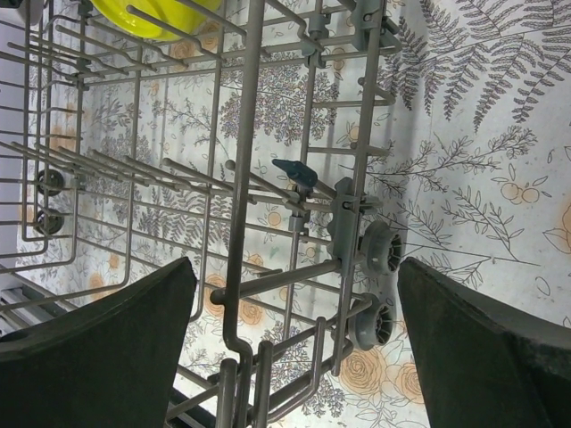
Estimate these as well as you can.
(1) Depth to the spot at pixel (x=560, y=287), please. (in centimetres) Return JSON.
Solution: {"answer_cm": 19.8}
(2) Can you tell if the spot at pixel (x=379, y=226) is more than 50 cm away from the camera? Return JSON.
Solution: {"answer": false}
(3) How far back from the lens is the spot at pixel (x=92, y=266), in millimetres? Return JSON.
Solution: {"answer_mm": 490}
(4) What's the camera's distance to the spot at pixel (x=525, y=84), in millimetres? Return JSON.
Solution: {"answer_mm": 208}
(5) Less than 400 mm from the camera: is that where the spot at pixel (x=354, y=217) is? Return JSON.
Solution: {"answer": true}
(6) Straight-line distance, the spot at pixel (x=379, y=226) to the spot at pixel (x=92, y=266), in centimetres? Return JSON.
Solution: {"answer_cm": 39.9}
